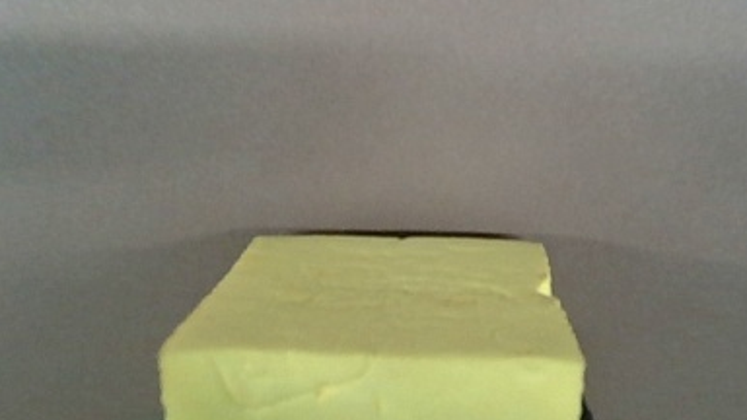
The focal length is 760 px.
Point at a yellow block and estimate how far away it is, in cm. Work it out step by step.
Location: (370, 395)
Edge pixels: (164, 405), (580, 405)
Span in the image = 580 - 164 = 416 px
Real span: about 6.2 cm
Distance = focal length * real span / span in the image = 760 * 6.2 / 416 = 11.3 cm
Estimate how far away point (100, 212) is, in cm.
17.4
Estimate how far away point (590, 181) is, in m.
0.170
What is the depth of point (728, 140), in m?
0.168
